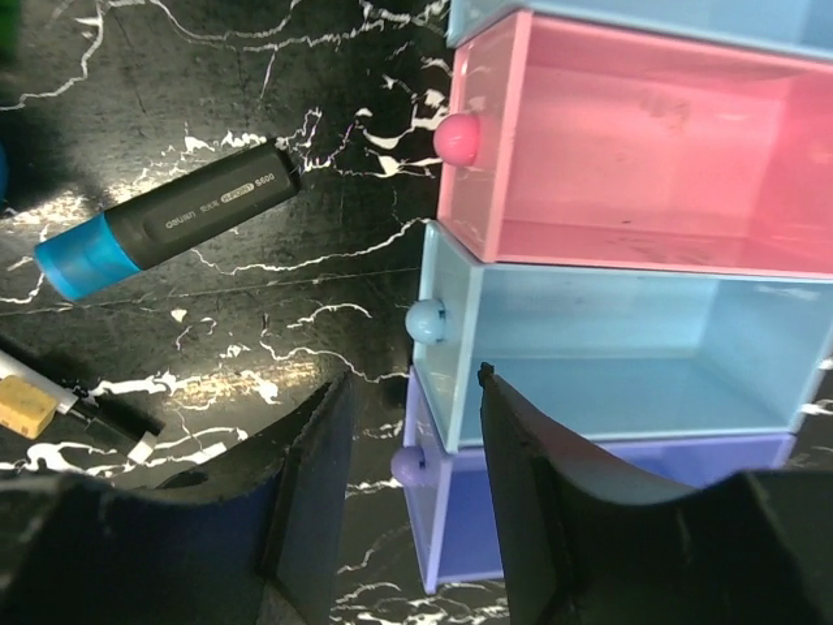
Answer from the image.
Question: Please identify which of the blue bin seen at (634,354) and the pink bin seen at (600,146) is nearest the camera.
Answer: the pink bin

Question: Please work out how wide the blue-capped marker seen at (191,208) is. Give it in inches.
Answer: approx. 1.0 inches

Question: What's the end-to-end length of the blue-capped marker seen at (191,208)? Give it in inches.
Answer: approx. 4.2 inches

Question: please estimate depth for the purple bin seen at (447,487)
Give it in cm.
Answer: approx. 20.4 centimeters

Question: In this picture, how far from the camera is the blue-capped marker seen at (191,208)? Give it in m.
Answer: approx. 0.205 meters

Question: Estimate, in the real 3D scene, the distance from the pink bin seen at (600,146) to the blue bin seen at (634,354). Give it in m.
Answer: approx. 0.119 meters

